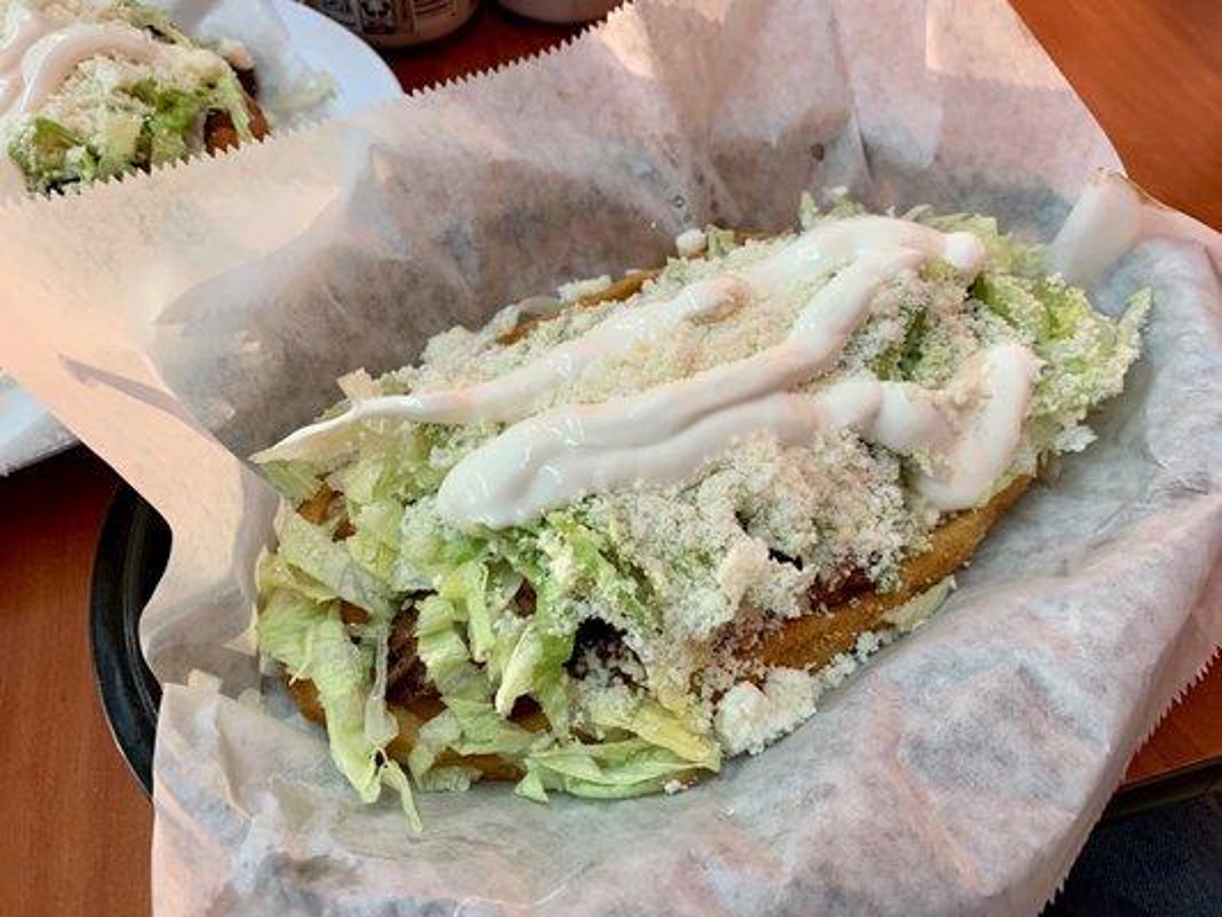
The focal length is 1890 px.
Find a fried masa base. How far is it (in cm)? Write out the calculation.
Position in the image: (773, 647)
Endpoints: (306, 716), (1028, 482)
Apparent span = √((1028 - 306)² + (716 - 482)²) = 759 px
Physical span ≈ 19.3 cm
Depth = focal length × physical span / apparent span = 1890 × 19.3 / 759 = 48.1 cm
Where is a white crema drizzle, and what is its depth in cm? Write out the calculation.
Position in the image: (725, 390)
Endpoints: (264, 459), (1021, 349)
Apparent span = √((1021 - 264)² + (459 - 349)²) = 765 px
Physical span ≈ 19.3 cm
Depth = focal length × physical span / apparent span = 1890 × 19.3 / 765 = 47.7 cm
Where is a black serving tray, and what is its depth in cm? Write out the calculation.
Position in the image: (136, 679)
Endpoints: (90, 615), (1218, 789)
Apparent span = √((1218 - 90)² + (789 - 615)²) = 1141 px
Physical span ≈ 29.4 cm
Depth = focal length × physical span / apparent span = 1890 × 29.4 / 1141 = 48.7 cm
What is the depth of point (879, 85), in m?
0.566
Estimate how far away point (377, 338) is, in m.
0.539
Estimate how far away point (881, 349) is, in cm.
49.3
